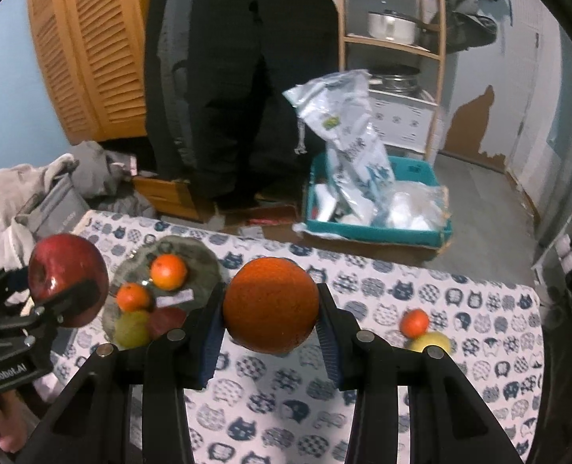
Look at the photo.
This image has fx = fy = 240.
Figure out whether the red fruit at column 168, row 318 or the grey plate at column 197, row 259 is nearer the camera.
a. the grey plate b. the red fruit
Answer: b
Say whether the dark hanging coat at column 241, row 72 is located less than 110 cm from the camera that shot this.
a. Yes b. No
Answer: a
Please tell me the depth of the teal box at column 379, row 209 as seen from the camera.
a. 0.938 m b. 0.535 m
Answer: b
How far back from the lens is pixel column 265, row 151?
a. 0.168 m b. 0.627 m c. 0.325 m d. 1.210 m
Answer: b
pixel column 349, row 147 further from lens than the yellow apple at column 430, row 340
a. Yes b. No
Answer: a
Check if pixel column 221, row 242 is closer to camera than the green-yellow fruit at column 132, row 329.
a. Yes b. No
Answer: b
